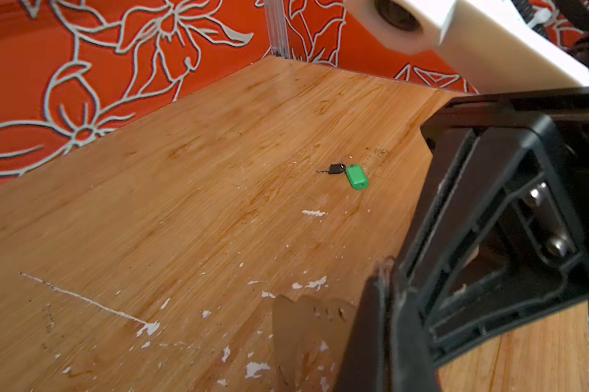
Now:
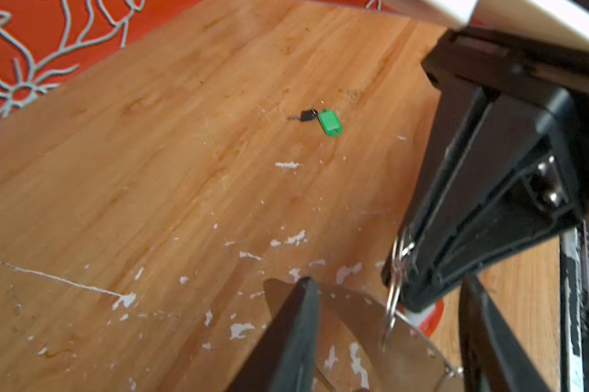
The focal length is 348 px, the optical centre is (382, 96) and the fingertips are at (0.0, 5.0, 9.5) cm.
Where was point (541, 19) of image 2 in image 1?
[514, 49]
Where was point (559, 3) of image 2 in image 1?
[527, 34]
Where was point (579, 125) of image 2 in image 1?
[567, 152]
